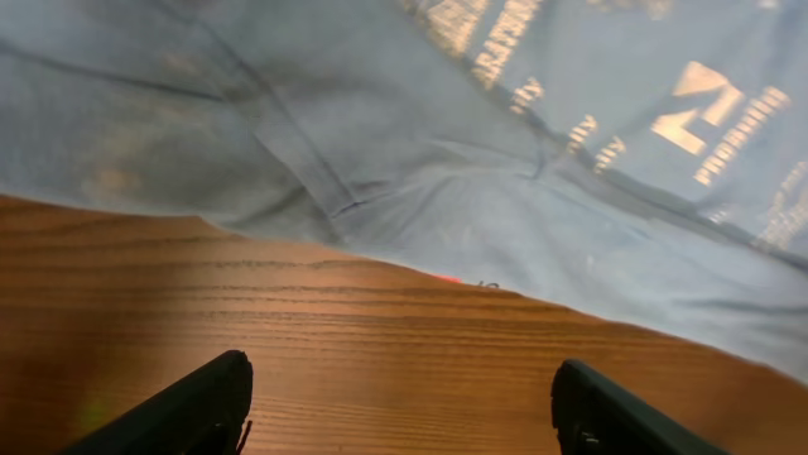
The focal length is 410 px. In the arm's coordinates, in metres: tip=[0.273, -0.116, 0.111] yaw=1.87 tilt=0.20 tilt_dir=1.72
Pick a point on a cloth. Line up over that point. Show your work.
Cloth: at (534, 145)
Spot straight below the gripper: (356, 184)
Offset right in the image ≈ 0.090 m
Offset up in the image ≈ 0.015 m
Image right, in the arm's axes = (cos(yaw), sin(yaw)) = (cos(1.87), sin(1.87)) = (-0.295, 0.956)
Image up, in the arm's axes = (-sin(yaw), cos(yaw)) = (-0.956, -0.295)
Move = offset right × image right + offset up × image up = 0.090 × (-0.295, 0.956) + 0.015 × (-0.956, -0.295) = (-0.041, 0.082) m
Goal = tip + move = (0.273, -0.116) + (-0.041, 0.082) = (0.232, -0.034) m
Length of the move = √((-0.041)² + 0.082²) = 0.092 m
Already lined up (within 0.02 m)? 0.092 ≥ 0.02, so no
